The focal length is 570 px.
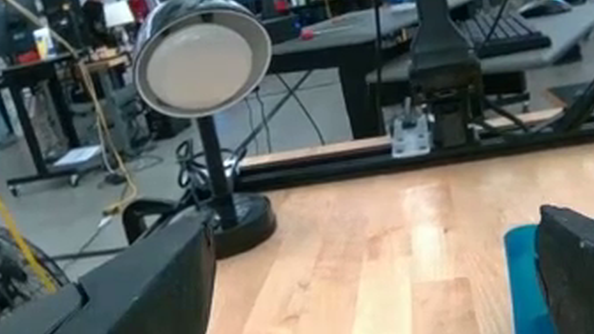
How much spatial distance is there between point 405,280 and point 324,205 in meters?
0.22

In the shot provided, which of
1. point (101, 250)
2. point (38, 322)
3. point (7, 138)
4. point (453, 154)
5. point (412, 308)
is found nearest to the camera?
point (38, 322)

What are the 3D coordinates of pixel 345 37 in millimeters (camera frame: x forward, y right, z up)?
(1177, 102, 270)

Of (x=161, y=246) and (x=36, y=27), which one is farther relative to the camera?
(x=36, y=27)

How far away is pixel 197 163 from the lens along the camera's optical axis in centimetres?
80.3

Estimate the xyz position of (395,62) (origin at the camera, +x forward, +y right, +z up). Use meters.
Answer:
(1.092, 0.191, 0.202)

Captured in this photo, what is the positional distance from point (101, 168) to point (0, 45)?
3.344 feet

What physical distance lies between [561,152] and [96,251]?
7.977ft

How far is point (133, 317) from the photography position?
0.235ft

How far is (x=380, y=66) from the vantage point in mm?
1059

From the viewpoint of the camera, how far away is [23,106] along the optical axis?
3.72 m

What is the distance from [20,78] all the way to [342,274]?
366.5cm

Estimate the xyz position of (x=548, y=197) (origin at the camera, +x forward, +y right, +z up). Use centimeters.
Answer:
(59.7, 26.6, -3.1)

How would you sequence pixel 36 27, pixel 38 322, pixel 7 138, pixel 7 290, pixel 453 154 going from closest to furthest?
pixel 38 322 < pixel 453 154 < pixel 7 290 < pixel 36 27 < pixel 7 138

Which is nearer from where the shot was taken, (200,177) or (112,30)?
(200,177)

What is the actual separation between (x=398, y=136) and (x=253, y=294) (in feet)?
1.17

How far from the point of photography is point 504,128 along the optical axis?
79.2 cm

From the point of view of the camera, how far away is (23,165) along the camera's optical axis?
4.07 metres

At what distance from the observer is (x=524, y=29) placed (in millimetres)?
1108

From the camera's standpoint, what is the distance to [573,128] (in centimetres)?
72.8

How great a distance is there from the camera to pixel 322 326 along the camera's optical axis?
1.550 feet

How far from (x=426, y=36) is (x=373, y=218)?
23.5 centimetres

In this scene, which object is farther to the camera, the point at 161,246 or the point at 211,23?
the point at 211,23
